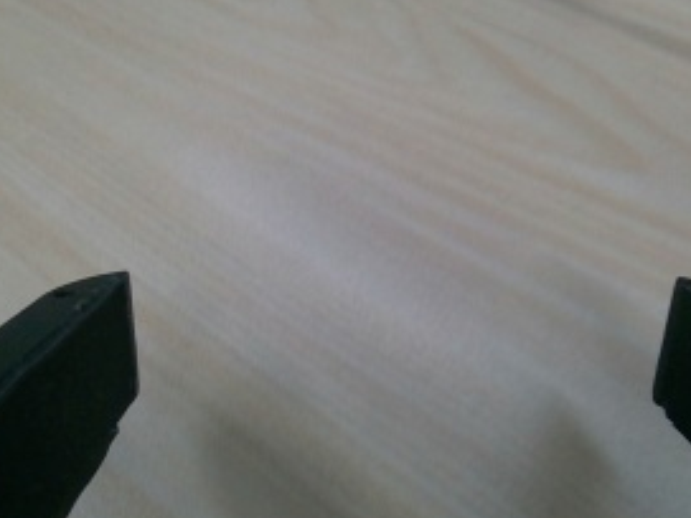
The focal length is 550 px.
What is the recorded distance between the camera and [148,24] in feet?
0.56

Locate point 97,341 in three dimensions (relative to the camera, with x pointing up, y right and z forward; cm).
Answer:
(-1.1, -3.4, 7.5)

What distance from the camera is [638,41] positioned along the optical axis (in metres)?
0.17

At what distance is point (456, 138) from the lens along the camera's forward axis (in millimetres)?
148

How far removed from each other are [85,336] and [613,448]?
0.325ft

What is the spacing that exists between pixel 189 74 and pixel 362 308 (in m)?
0.09

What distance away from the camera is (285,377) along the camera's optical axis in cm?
11.7

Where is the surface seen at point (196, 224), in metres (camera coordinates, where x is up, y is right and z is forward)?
(0.008, -0.036, 0.135)

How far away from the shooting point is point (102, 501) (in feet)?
0.34

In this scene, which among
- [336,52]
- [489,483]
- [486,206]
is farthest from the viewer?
[336,52]

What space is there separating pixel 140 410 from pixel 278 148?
0.239ft

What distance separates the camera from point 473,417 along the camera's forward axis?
0.11 m

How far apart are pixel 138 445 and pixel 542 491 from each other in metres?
0.08

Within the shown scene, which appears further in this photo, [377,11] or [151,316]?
[377,11]

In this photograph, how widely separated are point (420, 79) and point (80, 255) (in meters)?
0.10

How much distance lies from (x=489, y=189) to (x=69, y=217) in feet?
0.34

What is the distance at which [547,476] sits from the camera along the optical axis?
107mm

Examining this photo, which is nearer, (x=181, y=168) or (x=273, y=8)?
(x=181, y=168)

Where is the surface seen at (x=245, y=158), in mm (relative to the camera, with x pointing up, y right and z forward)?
(26, -26, 144)

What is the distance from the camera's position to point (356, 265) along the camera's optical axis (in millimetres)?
129

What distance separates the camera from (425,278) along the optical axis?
0.13 meters

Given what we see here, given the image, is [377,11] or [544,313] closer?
[544,313]

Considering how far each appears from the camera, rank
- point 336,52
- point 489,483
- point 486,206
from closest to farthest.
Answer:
point 489,483 → point 486,206 → point 336,52
